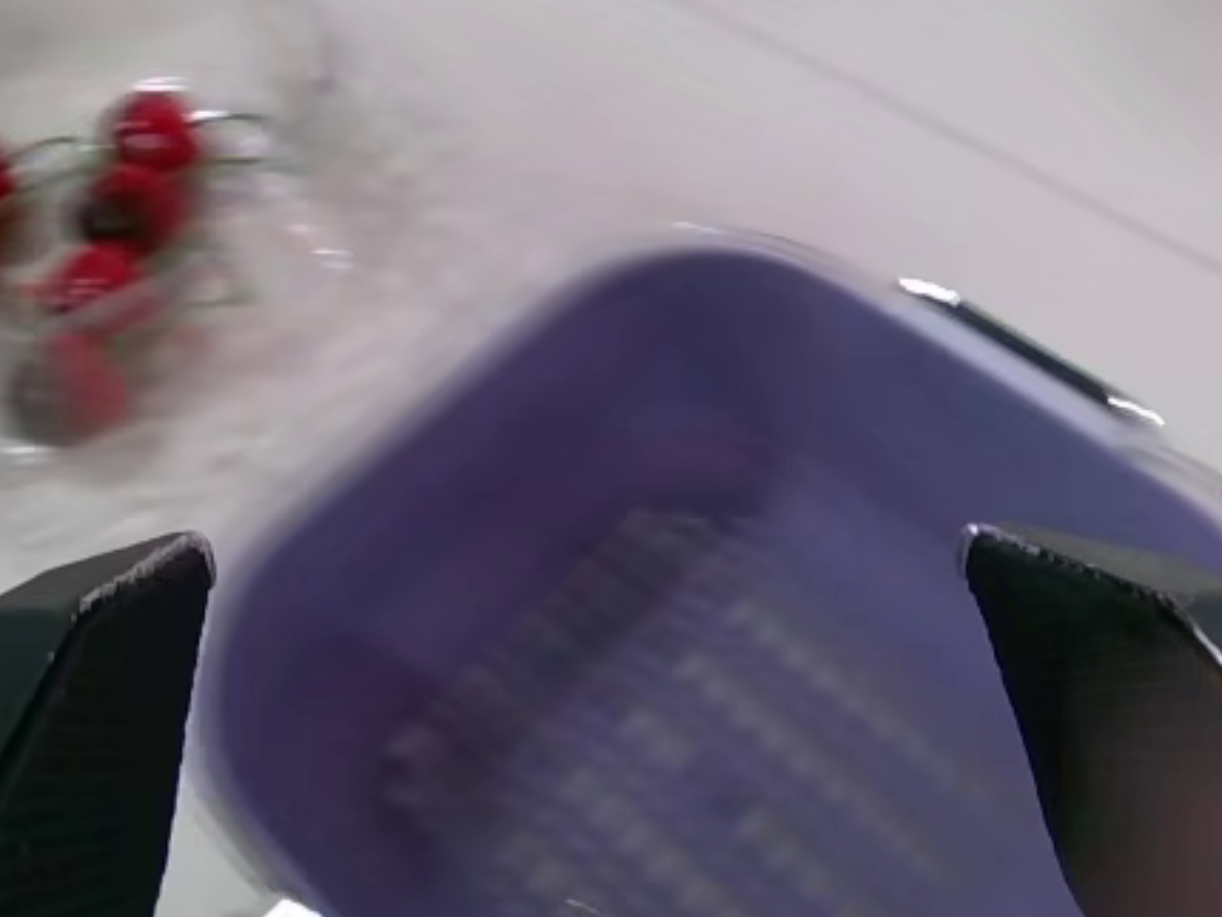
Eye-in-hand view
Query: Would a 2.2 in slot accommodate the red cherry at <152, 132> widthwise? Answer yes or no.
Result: yes
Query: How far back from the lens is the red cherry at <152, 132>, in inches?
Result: Roughly 13.3 in.
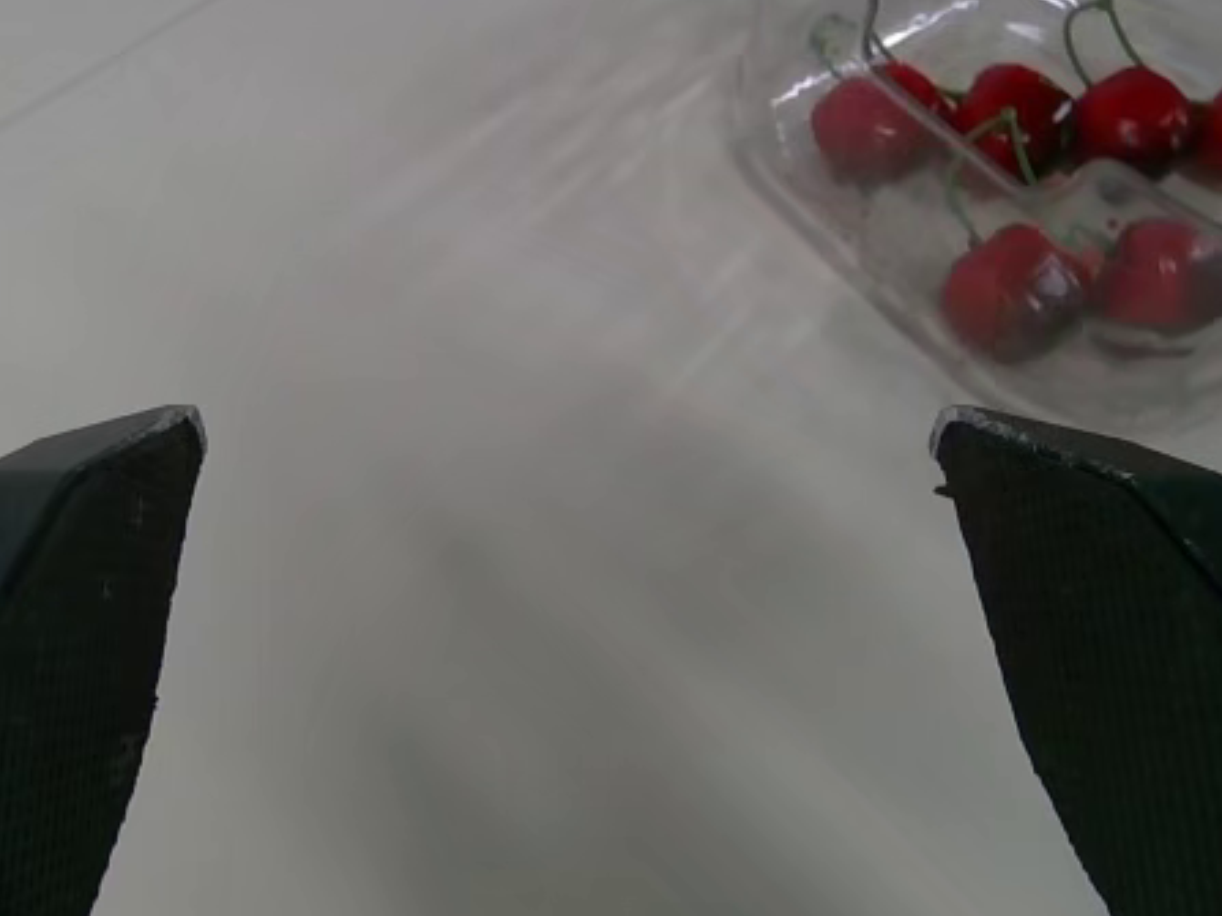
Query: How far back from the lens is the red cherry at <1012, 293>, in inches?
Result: Roughly 9.5 in.
